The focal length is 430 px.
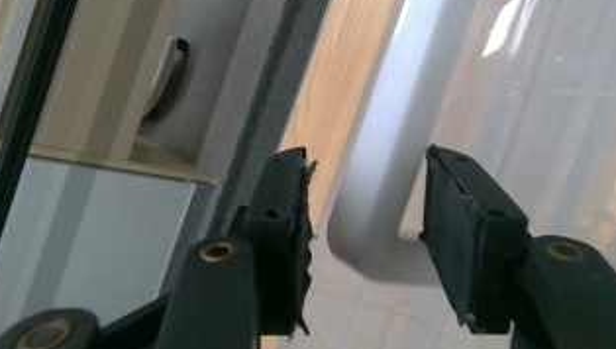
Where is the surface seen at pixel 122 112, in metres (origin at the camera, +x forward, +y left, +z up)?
(1.314, 0.565, 0.190)

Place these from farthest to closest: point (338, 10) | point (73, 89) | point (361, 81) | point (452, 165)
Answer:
point (73, 89)
point (338, 10)
point (361, 81)
point (452, 165)

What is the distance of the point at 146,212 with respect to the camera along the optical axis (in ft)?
4.73

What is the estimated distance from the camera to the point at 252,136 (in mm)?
1477

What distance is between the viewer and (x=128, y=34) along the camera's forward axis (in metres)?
1.25

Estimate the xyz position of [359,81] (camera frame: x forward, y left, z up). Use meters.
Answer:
(0.431, -0.054, 0.096)

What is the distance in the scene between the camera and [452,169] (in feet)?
0.30

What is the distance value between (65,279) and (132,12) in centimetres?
82.9

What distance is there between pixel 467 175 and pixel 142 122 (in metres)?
2.11

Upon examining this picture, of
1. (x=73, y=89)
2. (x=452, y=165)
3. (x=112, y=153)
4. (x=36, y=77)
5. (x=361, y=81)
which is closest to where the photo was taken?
(x=452, y=165)

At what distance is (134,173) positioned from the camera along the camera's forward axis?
4.538 ft

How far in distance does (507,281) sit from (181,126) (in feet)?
5.97

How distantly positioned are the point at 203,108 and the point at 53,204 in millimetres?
653

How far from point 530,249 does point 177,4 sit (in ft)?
4.67

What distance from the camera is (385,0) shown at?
425 millimetres

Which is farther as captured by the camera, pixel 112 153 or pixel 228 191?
pixel 228 191

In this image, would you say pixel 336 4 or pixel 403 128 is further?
pixel 336 4

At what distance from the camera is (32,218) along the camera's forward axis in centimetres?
121.7

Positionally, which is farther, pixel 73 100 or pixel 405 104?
pixel 73 100

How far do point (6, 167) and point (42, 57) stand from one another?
23.1 centimetres

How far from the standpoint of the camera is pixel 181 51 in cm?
188.4

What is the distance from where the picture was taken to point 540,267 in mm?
66

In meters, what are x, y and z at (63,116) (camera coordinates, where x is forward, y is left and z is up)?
(1.216, 0.687, 0.164)
